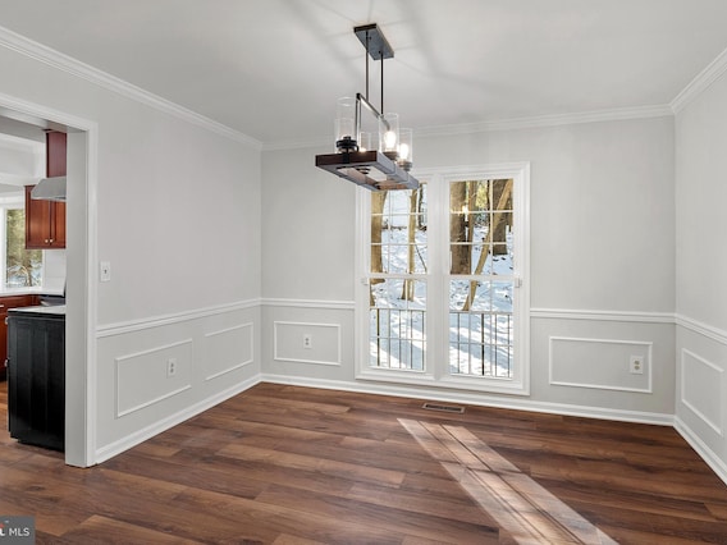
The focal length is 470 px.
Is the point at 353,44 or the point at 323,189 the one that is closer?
the point at 353,44

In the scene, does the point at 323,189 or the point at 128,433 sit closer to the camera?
the point at 128,433

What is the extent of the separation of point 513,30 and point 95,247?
2.82 m

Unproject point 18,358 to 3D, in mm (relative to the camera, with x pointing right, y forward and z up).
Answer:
(-2481, 3334, -621)

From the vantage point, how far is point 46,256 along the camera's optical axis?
570cm

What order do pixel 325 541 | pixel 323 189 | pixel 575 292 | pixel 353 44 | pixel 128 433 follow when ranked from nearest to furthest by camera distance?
pixel 325 541, pixel 353 44, pixel 128 433, pixel 575 292, pixel 323 189

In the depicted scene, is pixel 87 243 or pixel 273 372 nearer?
pixel 87 243

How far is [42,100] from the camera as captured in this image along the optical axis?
8.84 ft

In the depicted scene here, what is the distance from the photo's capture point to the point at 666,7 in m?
2.26

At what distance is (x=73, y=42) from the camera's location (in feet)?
8.50

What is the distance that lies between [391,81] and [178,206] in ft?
6.34

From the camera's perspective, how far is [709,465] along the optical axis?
3.05m

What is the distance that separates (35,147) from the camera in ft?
16.9

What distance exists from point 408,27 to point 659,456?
10.4 ft

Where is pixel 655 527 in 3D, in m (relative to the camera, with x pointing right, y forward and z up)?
(1.46, 2.37, -1.28)

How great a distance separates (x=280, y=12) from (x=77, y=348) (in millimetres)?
2397

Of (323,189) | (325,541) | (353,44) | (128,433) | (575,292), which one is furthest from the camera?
(323,189)

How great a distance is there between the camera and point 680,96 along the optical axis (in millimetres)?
3497

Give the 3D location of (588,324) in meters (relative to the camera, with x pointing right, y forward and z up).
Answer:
(1.89, 3.99, -0.44)

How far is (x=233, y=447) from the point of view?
10.9ft

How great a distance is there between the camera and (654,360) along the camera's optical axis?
3831 mm

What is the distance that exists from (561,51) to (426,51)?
2.58ft

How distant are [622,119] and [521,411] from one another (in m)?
2.58
